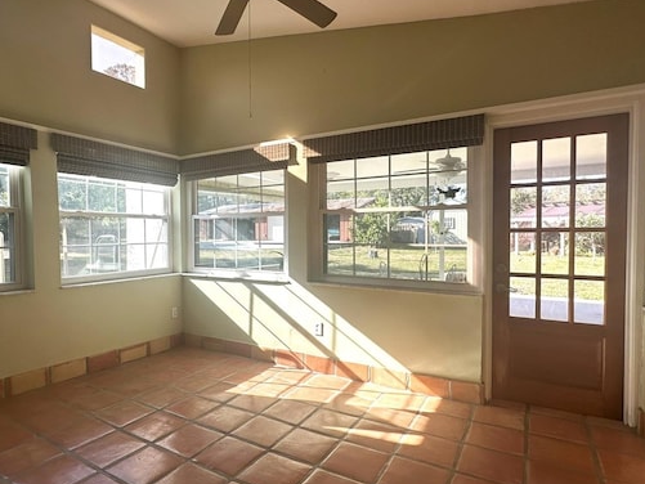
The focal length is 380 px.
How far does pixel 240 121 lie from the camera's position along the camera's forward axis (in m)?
3.83

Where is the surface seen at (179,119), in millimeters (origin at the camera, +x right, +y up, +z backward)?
(-1633, 1399, -4173)

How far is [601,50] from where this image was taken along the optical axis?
2602 millimetres

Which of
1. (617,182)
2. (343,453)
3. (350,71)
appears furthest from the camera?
(350,71)

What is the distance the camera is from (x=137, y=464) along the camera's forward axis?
2092 mm

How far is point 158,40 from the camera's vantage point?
3876mm

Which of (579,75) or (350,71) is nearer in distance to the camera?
(579,75)

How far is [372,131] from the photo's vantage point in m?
3.22

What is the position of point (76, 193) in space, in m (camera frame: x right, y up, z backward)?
(-2.24, 0.44, -3.27)

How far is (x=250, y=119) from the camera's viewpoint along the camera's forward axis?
12.4ft

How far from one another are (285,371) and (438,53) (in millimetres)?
2997

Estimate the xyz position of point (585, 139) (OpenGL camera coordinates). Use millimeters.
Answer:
(1788, 712, -2795)

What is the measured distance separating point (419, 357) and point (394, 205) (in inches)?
49.1

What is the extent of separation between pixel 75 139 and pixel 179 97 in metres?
1.40

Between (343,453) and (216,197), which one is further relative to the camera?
(216,197)

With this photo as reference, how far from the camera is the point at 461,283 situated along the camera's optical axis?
314cm

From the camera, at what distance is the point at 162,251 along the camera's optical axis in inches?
165

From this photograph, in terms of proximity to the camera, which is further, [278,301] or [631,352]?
[278,301]

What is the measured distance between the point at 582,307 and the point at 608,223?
59cm

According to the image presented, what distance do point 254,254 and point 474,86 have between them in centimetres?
248

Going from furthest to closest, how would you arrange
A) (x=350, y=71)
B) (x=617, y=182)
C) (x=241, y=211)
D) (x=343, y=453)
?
(x=241, y=211) > (x=350, y=71) > (x=617, y=182) > (x=343, y=453)

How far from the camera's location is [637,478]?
7.19ft

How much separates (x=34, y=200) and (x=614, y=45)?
4.28m
